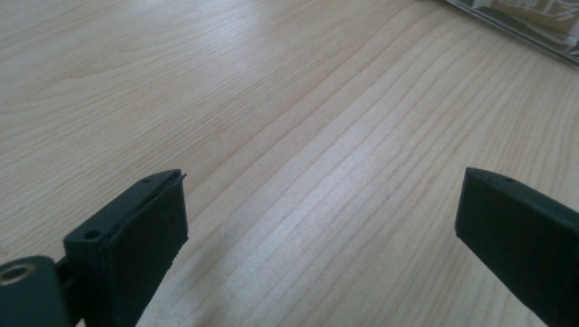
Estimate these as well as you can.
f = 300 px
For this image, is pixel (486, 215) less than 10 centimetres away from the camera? Yes
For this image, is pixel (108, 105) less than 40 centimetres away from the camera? Yes
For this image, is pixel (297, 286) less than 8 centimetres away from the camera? No
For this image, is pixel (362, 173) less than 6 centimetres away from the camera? No
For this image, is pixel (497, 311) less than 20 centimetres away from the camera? Yes
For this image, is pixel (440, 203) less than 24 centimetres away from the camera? Yes
